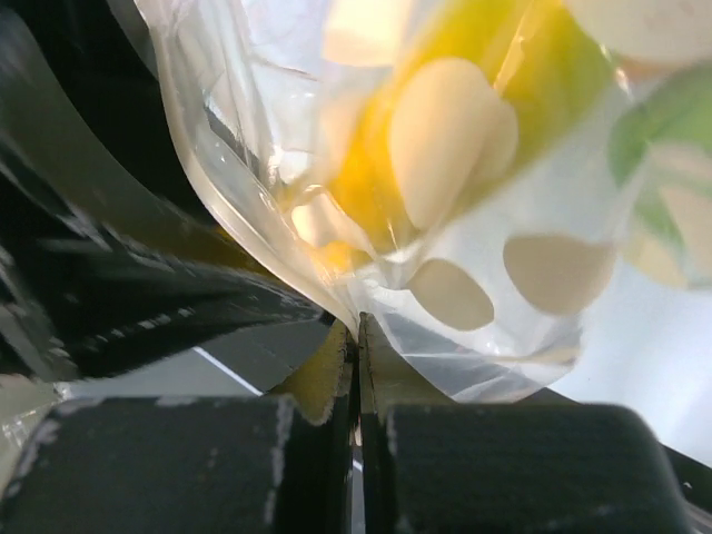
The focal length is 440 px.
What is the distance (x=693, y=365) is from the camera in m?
0.238

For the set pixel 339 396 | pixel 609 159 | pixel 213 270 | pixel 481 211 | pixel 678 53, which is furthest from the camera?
pixel 481 211

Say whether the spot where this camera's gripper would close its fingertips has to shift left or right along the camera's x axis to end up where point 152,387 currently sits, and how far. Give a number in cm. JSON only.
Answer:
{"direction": "left", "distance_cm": 28.7}

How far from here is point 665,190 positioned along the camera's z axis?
0.718 feet

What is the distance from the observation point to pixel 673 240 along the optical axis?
0.224 metres

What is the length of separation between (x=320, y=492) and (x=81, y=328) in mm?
104

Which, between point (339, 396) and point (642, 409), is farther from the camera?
point (642, 409)

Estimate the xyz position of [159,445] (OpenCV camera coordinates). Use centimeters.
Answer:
(-1.6, 1.4, 3.4)

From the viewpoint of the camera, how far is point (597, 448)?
34 millimetres

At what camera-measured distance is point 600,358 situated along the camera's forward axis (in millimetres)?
264

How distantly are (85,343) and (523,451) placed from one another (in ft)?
0.444

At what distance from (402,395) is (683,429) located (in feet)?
0.830

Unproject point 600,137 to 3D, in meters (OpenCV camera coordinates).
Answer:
(0.125, -0.066, 0.227)

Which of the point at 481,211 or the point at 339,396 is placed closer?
the point at 339,396

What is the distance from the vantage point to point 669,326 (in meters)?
0.238

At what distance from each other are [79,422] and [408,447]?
2.7 cm

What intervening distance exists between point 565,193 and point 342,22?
6.20 inches

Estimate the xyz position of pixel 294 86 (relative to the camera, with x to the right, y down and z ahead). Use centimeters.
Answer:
(-3.9, -11.0, 27.2)

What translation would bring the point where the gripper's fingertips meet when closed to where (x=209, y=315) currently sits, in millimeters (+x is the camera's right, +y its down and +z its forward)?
(-52, 1, 9)

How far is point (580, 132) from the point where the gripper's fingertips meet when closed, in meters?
0.167

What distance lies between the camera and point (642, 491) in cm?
3.2

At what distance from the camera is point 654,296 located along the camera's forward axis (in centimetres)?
23.8

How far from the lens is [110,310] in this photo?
0.436ft

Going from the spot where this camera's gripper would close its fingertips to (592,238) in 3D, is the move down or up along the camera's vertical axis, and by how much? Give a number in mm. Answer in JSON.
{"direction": "up", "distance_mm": 32}

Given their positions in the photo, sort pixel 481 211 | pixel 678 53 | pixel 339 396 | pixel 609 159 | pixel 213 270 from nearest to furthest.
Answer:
1. pixel 339 396
2. pixel 213 270
3. pixel 678 53
4. pixel 609 159
5. pixel 481 211

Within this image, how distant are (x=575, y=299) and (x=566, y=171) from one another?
7.7 centimetres

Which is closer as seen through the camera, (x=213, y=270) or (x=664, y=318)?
(x=213, y=270)
